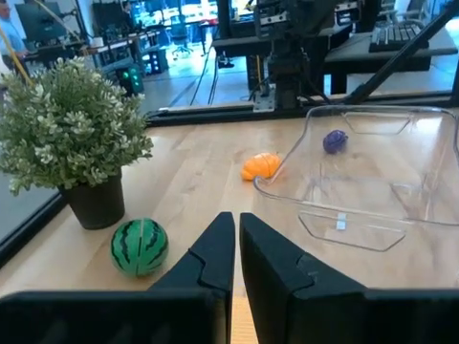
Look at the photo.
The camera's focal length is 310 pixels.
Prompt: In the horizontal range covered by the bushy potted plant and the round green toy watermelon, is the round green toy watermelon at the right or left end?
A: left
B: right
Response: B

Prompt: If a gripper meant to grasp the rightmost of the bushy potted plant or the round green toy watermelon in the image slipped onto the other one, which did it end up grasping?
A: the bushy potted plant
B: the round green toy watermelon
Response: A

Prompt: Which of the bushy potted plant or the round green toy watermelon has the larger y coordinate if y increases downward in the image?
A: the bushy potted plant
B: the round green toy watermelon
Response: B

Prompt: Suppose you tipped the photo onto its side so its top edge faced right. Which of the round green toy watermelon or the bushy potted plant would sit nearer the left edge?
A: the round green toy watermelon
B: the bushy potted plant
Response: A

